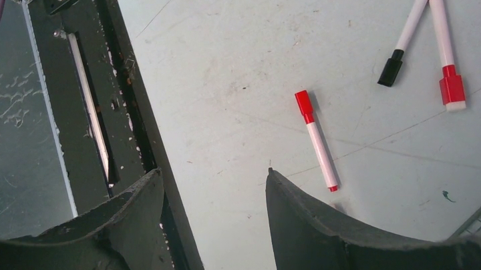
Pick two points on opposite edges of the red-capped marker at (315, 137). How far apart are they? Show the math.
Physical span ≈ 10.4 cm
Edge pixels: (300, 91), (333, 191)
Span in the image = √((333 − 300)² + (191 − 91)²) = 105 px
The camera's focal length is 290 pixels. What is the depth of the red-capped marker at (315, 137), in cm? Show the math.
Depth = focal length × physical span ÷ span in the image = 290 × 10.4 ÷ 105 = 28.7 cm
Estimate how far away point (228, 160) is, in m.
0.326
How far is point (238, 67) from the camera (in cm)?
33.0
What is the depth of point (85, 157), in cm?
38.9
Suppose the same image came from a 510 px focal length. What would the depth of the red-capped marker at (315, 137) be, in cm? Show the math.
Depth = focal length × physical span ÷ span in the image = 510 × 10.4 ÷ 105 = 50.5 cm
